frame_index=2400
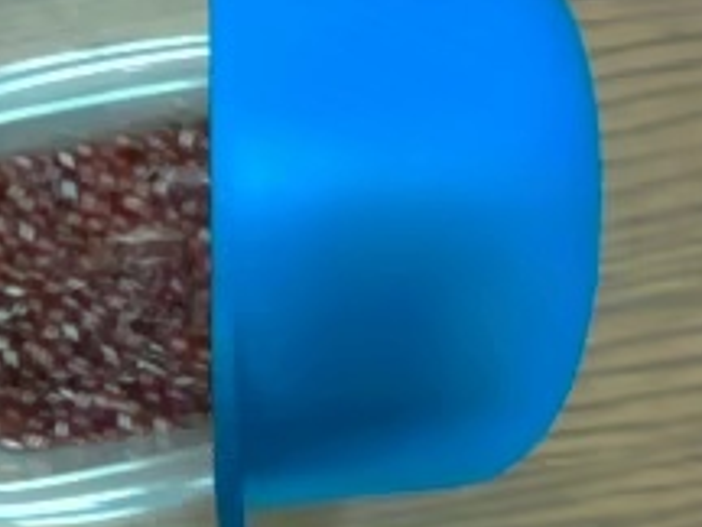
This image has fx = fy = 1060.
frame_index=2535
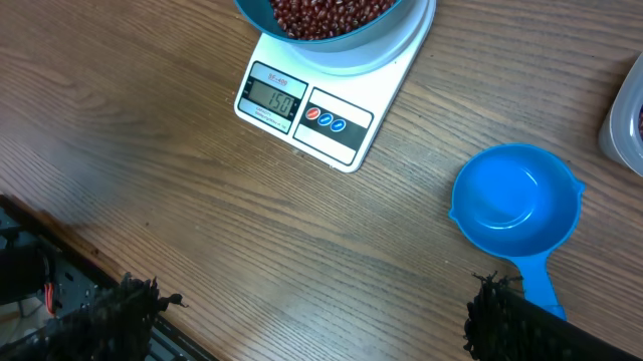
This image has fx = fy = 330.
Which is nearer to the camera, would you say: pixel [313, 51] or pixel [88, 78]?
pixel [313, 51]

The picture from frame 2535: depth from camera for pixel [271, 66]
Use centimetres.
33.8 centimetres

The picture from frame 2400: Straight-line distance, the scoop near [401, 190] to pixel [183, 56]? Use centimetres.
19.8 centimetres

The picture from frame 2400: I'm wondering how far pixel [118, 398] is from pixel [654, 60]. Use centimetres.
22.1 centimetres

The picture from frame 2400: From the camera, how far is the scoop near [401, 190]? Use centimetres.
10.6 centimetres

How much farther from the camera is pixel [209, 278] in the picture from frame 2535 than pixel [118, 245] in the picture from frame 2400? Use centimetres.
5.9 centimetres

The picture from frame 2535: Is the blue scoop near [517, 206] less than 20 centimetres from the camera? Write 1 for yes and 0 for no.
0

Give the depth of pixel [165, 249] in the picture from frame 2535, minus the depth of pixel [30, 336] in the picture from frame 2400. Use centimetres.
8.7 centimetres

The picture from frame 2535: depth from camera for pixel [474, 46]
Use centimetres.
30.0 centimetres

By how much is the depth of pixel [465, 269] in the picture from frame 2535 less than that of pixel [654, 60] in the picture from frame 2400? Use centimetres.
8.6 centimetres

